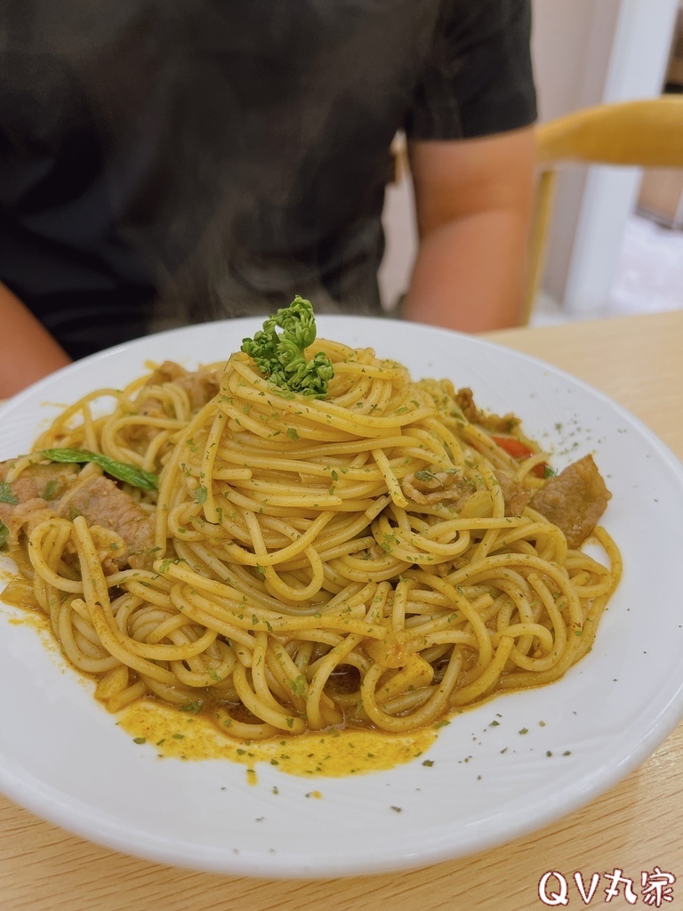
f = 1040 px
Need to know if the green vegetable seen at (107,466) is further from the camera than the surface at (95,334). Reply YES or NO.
NO
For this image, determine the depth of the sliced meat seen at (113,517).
Depth: 364 millimetres.
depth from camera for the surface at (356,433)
Roughly 359 millimetres from the viewpoint.
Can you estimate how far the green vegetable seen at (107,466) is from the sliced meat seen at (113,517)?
Roughly 29 millimetres.
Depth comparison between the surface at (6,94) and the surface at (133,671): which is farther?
The surface at (6,94) is deeper.
